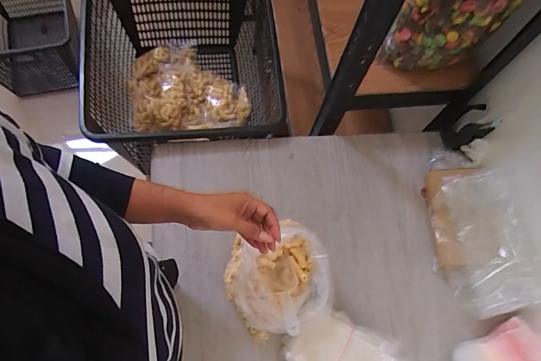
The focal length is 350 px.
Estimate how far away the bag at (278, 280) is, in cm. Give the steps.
Edge pixels: (283, 219), (283, 334)
True size: about 20.2 cm
Size in the image = 334 - 219 = 115 px
Distance = focal length * true size / size in the image = 350 * 20.2 / 115 = 61.5 cm
